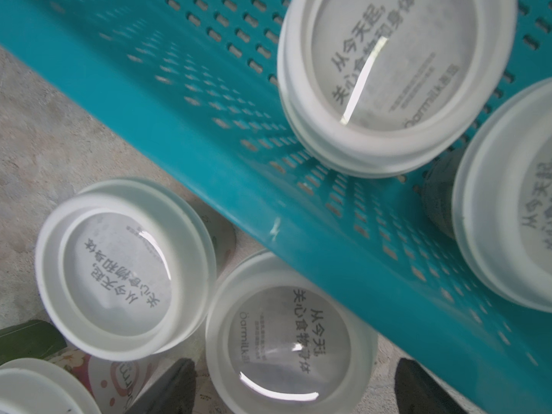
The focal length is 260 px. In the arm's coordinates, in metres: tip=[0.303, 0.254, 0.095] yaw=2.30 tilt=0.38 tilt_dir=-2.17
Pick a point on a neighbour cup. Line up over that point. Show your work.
Neighbour cup: pixel (123, 269)
Going straight down, the gripper lands at: (299, 353)
Error right in the picture ~ -0.076 m
Error up in the picture ~ 0.030 m
Picture right, in the arm's axes = (cos(yaw), sin(yaw)) = (cos(2.30), sin(2.30)) = (-0.666, 0.746)
Picture up, in the arm's axes = (-sin(yaw), cos(yaw)) = (-0.746, -0.666)
Move = error right * picture right + error up * picture up = -0.076 * (-0.666, 0.746) + 0.030 * (-0.746, -0.666) = (0.028, -0.077) m
Target = tip + move = (0.303, 0.254) + (0.028, -0.077) = (0.331, 0.177) m
Length of the move = sqrt(0.028**2 + (-0.077)**2) = 0.082 m
Lined up already (within 0.02 m)? 0.082 >= 0.02, so no
